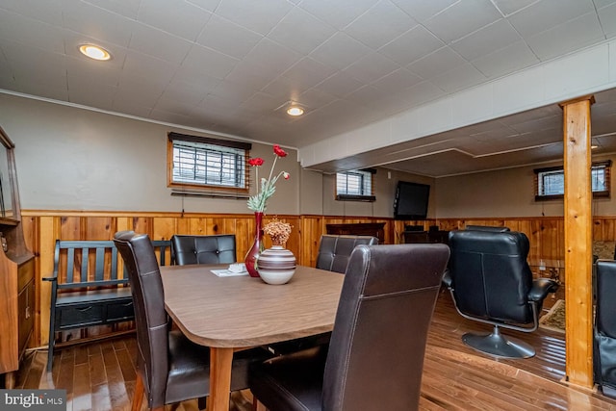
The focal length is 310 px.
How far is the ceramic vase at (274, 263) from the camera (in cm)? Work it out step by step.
Opposite edges: (256, 265), (296, 265)
Real size ≈ 21.4 cm
Apparent size = 296 - 256 = 40 px
Depth = focal length · real size / apparent size = 310 · 21.4 / 40 = 165.8 cm
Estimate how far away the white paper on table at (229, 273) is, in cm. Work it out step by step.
Opposite edges: (211, 273), (248, 273)
Real size ≈ 23.8 cm
Apparent size = 248 - 211 = 37 px
Depth = focal length · real size / apparent size = 310 · 23.8 / 37 = 199.4 cm
